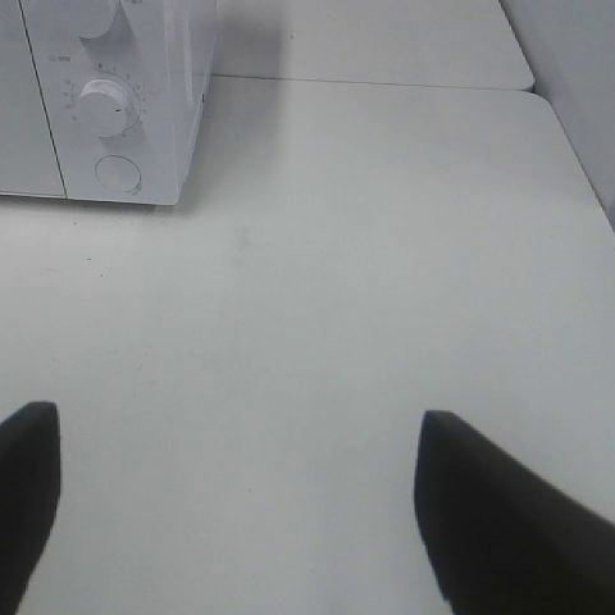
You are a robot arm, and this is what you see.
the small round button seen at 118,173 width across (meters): 0.034
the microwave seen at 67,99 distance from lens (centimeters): 45.0
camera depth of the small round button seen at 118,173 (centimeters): 49.4
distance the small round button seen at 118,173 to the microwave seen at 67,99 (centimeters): 6.8
